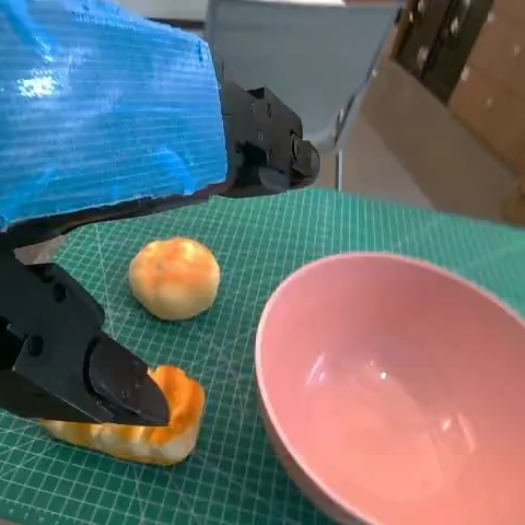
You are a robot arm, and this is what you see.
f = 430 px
If the robot picked up the round bun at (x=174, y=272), it would carry it to the pink bowl at (x=417, y=405) by moving it to the right in the frame.
The vertical direction in the picture that takes the round bun to the pink bowl at (x=417, y=405) is down.
